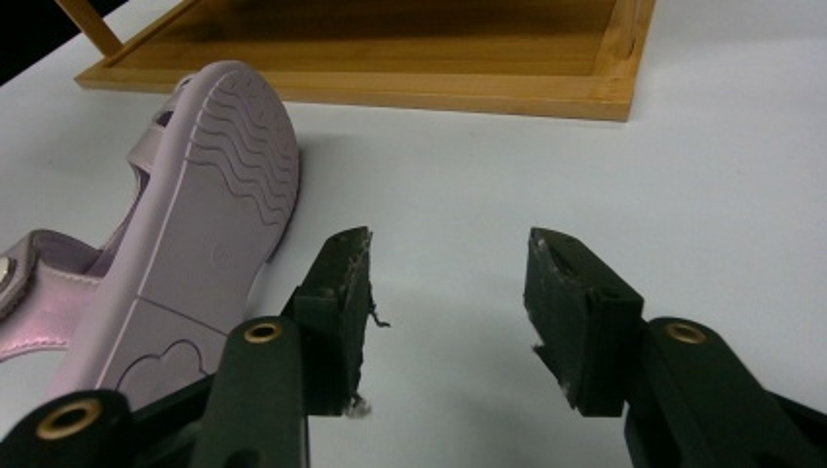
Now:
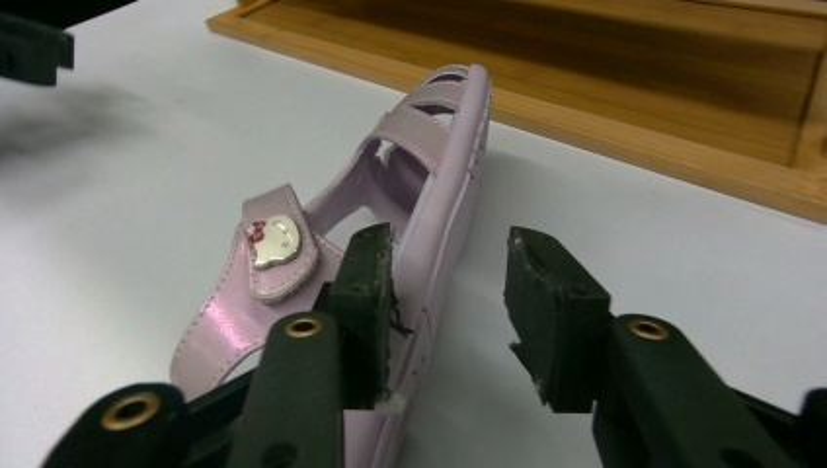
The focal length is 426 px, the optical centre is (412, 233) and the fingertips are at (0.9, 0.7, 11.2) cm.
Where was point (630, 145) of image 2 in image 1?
[445, 93]
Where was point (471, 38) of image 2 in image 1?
[315, 31]
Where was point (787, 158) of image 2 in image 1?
[589, 68]
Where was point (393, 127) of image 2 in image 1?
[138, 149]
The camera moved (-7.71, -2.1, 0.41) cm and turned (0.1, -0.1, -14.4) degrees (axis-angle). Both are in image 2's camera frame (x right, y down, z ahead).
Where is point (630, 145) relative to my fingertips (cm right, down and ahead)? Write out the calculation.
In image 1: (445, 93)
Lens distortion: small
With the camera's turn undone = (445, 93) rotated by (-0.1, 0.1, 14.4) degrees = (479, 106)
Parallax in x = 479 - 630 = -151 px
Pixels from centre = 479 - 412 = 67 px
Depth = (focal length * move right - pixels from centre * move ahead) / parallax = (426 * (-7.71) - 67 * 0.41) / (-151) = (-3284.46 - 27.47) / (-151) = -3311.93 / (-151) = 21.9 cm
Right of the camera = (x - centre x) * depth / focal length = (630 - 412) * 21.9 / 426 = 11.2 cm
Down from the camera = (y - centre y) * depth / focal length = (145 - 233) * 21.9 / 426 = -4.5 cm
From the fingertips = (right, down, depth) - fingertips = (11.2, -4.5, 21.9) - (0.9, 0.7, 11.2) = (10.3, -5.2, 10.7) cm
If I closed now, would that point be between the fingertips? no
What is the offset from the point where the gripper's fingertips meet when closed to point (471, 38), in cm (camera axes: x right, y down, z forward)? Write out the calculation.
In image 1: (315, 31)
Lens distortion: small
With the camera's turn undone = (315, 31) rotated by (-0.1, 0.1, 14.4) degrees = (369, 14)
Parallax in x = 369 - 471 = -102 px
Pixels from centre = 369 - 412 = -43 px
Depth = (focal length * move right - pixels from centre * move ahead) / parallax = (426 * (-7.71) - (-43) * 0.41) / (-102) = (-3284.46 - (-17.63)) / (-102) = -3266.83 / (-102) = 32.0 cm
Right of the camera: about 4.4 cm
Down from the camera: about -14.8 cm
From the fingertips = (right, down, depth) - fingertips = (4.4, -14.8, 32.0) - (0.9, 0.7, 11.2) = (3.5, -15.5, 20.8) cm
If I closed now, would that point be between the fingertips? no
